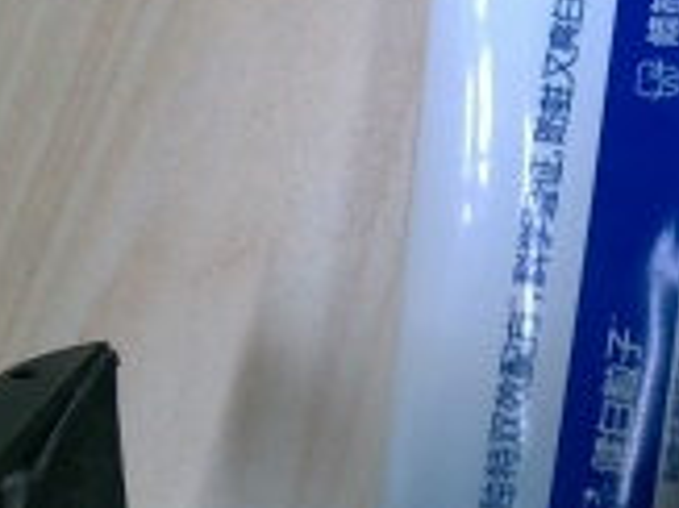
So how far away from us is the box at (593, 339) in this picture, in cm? ~9.2 centimetres
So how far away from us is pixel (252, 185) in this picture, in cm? ~13.3 centimetres
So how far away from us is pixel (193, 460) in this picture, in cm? ~13.1 centimetres
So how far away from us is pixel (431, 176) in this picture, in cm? ~10.0 centimetres
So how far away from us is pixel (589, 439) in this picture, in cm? ~9.2 centimetres
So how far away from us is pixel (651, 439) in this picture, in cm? ~9.1 centimetres
